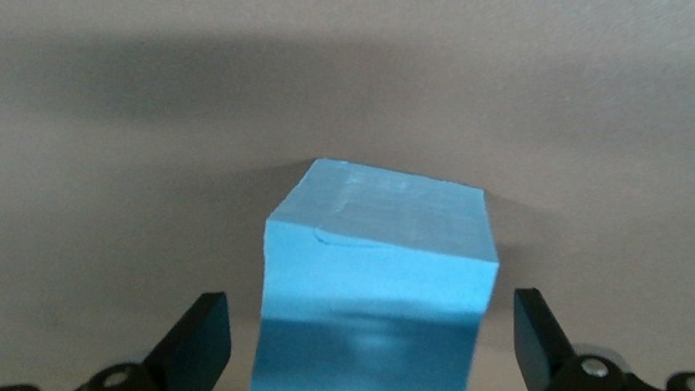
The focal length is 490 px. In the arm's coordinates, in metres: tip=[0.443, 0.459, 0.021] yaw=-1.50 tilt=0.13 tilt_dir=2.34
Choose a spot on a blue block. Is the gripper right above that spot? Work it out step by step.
Blue block: at (383, 263)
Spot straight below the gripper: (372, 301)
Offset right in the image ≈ 0.009 m
Offset up in the image ≈ 0.033 m
Image right, in the arm's axes = (cos(yaw), sin(yaw)) = (cos(-1.50), sin(-1.50)) = (0.071, -0.997)
Image up, in the arm's axes = (-sin(yaw), cos(yaw)) = (0.997, 0.071)
Move = offset right · image right + offset up · image up = 0.009 · (0.071, -0.997) + 0.033 · (0.997, 0.071) = (0.034, -0.007) m
Goal = tip + move = (0.443, 0.459) + (0.034, -0.007) = (0.477, 0.452) m
Distance to move = √(0.034² + (-0.007)²) = 0.035 m
Lined up (within 0.02 m)? 0.035 ≥ 0.02, so no
